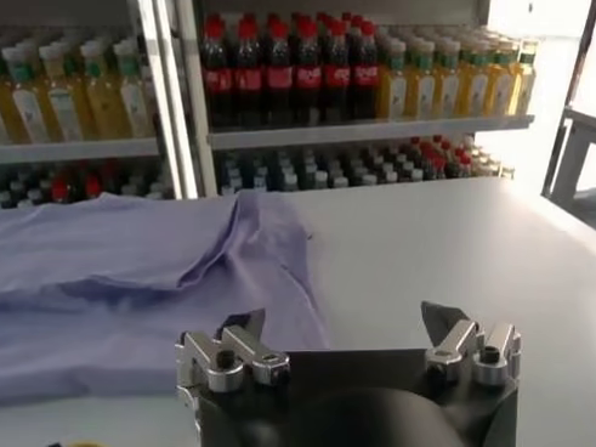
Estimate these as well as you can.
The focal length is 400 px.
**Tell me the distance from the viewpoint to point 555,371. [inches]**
It's about 9.8 inches away.

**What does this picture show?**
A black and silver two-fingered gripper is held over a white table partly covered by a purple cloth, with shelves full of bottled drinks in the background.

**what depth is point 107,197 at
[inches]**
Approximately 19.0 inches.

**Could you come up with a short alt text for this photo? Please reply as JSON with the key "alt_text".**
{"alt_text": "A gripper over a white table with a purple cloth, with shelves of bottled drinks behind"}

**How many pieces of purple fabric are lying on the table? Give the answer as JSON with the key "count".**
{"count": 1}

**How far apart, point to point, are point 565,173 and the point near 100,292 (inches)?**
About 41.5 inches apart.

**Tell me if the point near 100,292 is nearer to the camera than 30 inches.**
Yes

